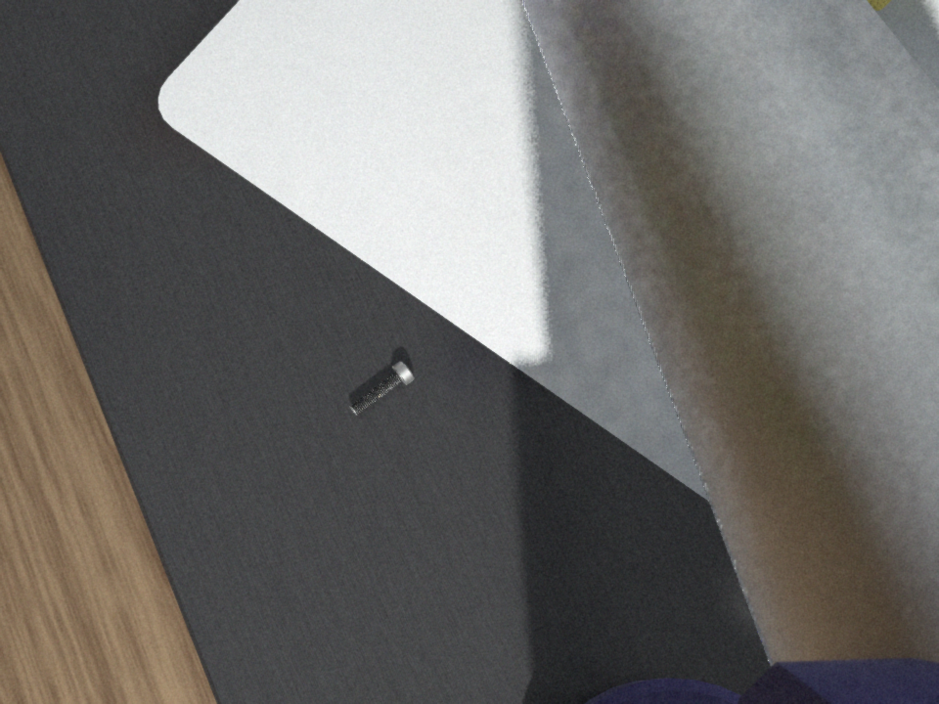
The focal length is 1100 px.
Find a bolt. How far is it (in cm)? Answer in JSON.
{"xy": [383, 387], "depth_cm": 43.3}
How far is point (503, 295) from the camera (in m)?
0.452
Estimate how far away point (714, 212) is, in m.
0.152
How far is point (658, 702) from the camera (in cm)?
37.2
